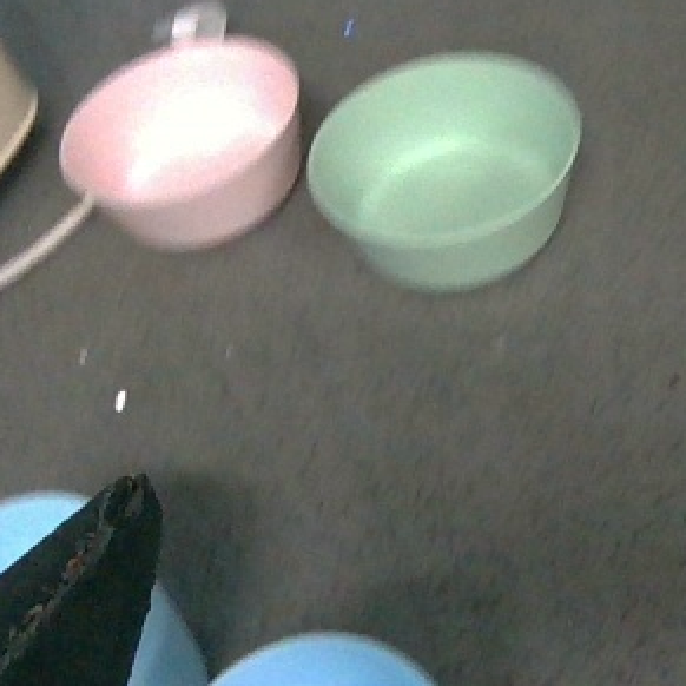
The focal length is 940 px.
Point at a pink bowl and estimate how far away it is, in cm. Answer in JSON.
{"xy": [185, 144], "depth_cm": 49.0}
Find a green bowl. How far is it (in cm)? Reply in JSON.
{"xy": [442, 166], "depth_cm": 45.4}
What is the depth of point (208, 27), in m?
0.55
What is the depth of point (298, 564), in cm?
33.8
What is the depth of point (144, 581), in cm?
9.6
